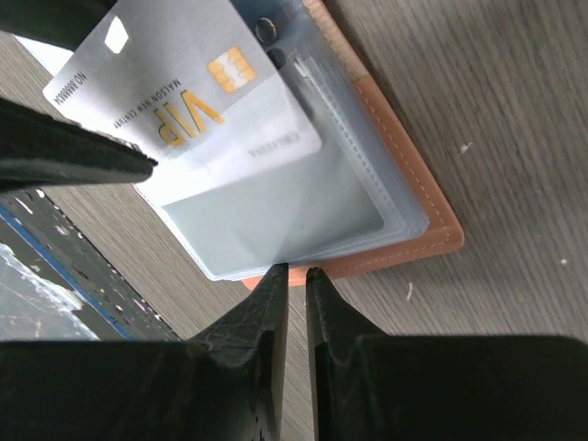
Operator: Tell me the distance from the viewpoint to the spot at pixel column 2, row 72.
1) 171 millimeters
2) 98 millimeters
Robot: 1
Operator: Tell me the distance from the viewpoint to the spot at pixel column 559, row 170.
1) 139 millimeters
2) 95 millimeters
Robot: 2
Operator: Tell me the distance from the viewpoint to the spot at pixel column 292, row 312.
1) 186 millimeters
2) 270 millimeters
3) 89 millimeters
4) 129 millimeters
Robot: 1
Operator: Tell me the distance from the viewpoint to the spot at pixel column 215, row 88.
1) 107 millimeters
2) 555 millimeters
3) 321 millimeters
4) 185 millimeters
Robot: 1
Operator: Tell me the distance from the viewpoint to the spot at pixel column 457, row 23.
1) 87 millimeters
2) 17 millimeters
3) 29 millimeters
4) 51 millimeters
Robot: 1
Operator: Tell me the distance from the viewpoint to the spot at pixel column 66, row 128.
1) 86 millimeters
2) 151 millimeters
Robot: 1
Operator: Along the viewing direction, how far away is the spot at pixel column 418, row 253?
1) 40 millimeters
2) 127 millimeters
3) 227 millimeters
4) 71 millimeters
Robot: 2
